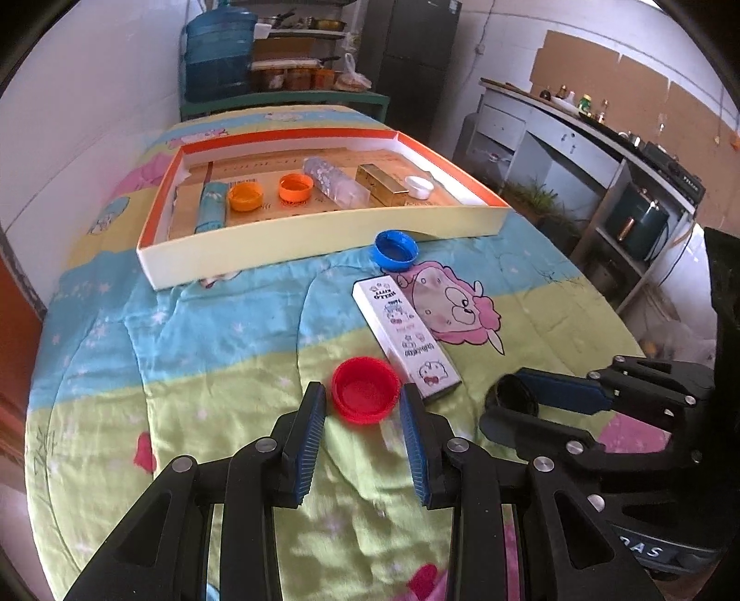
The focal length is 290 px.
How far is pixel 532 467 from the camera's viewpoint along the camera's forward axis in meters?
0.063

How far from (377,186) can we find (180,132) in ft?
1.647

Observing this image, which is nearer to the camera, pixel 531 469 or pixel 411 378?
pixel 531 469

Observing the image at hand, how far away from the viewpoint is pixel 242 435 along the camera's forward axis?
4.25 inches

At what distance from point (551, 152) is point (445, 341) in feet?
5.244

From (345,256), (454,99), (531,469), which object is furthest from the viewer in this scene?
(454,99)

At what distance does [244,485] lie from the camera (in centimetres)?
6.0

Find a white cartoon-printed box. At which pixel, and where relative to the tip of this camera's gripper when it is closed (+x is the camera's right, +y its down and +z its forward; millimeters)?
(407, 334), offset (22, -26, 14)

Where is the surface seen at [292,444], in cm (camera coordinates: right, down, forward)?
(-2.2, 3.9, 8.0)

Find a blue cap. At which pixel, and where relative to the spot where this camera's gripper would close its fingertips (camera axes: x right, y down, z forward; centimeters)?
(393,249), offset (2.1, -8.2, 6.6)

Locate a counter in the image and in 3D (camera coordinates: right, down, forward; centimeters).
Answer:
(577, 153), at (86.7, -66.8, 77.2)

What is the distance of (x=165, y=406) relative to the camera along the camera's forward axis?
0.348 feet

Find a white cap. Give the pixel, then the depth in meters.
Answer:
(418, 184), 0.272 meters

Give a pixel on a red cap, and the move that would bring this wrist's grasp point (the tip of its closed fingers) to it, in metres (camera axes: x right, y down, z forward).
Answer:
[365,395], offset (0.000, 0.000, -0.004)

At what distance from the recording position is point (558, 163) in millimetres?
1115

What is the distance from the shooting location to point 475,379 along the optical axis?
0.145 m

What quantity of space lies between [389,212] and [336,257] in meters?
0.047

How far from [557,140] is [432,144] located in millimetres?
1530

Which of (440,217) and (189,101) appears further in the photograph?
(189,101)

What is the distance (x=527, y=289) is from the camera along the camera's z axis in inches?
8.15

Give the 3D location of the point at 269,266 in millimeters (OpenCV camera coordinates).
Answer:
(-61, -32, 174)

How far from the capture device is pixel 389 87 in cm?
156.7
